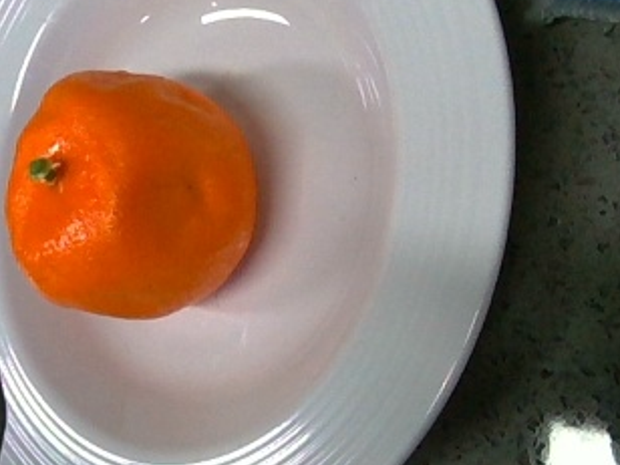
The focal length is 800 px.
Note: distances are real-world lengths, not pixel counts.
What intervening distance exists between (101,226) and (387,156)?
7.3 cm

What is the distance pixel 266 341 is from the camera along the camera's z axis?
0.23 metres

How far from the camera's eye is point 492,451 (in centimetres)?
20.0

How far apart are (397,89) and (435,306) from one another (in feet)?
0.17

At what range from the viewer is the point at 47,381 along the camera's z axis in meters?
0.25

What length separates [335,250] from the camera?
0.22 m

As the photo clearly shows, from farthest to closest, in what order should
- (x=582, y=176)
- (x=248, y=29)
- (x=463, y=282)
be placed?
(x=248, y=29) → (x=582, y=176) → (x=463, y=282)

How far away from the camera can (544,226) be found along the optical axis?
0.20m

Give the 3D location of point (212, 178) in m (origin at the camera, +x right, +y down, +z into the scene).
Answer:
(-0.026, -0.015, 0.213)

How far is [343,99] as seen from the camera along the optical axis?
8.88 inches

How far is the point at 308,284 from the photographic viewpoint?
0.23 m

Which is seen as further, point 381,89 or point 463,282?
point 381,89

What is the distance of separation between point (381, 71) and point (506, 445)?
0.10m

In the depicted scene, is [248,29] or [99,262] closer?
[99,262]

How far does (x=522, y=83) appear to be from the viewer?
8.01 inches

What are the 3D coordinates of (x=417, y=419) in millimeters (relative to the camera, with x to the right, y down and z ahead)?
(23, 40, 173)

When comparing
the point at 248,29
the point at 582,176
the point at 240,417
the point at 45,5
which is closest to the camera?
the point at 582,176

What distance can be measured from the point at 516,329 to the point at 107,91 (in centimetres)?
12.1

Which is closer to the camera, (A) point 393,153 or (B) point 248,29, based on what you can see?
(A) point 393,153

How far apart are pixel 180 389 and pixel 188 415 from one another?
1.2 centimetres

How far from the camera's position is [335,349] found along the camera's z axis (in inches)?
7.77

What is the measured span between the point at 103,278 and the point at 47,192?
0.093 ft

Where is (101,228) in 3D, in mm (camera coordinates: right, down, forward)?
(-53, -1, 199)
